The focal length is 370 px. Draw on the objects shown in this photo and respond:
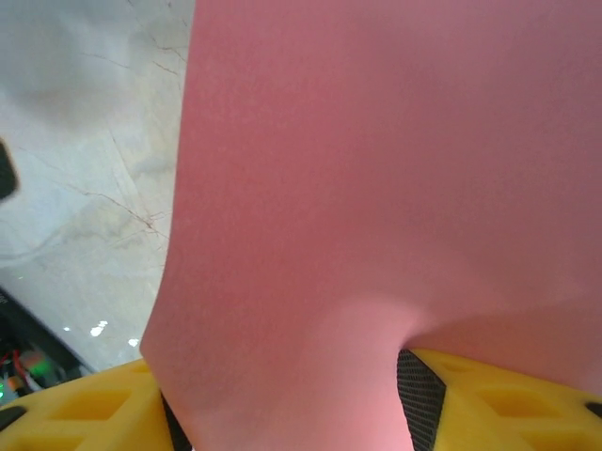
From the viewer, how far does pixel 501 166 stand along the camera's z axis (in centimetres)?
6.2

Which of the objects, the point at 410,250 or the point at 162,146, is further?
the point at 162,146

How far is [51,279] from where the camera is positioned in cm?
20.8

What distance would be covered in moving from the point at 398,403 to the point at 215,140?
0.264ft

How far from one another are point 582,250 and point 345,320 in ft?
0.158

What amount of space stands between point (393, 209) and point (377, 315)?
0.026m

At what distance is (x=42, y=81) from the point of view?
4.92 inches

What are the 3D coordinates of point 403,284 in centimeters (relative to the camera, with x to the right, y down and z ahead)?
(2.3, 1.3, 8.0)

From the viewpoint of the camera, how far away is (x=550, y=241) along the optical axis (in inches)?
2.49

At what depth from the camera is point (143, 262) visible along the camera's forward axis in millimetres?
141

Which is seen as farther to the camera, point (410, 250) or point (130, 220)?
point (130, 220)

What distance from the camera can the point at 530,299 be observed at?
6.9cm

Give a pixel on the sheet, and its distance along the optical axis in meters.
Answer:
(376, 170), 0.074 meters

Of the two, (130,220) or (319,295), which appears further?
(130,220)

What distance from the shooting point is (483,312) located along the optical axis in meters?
0.074

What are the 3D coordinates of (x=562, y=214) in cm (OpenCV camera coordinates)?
(4.4, -0.2, 6.0)

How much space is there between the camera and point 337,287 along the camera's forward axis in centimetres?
8.7

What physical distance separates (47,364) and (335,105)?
0.293m
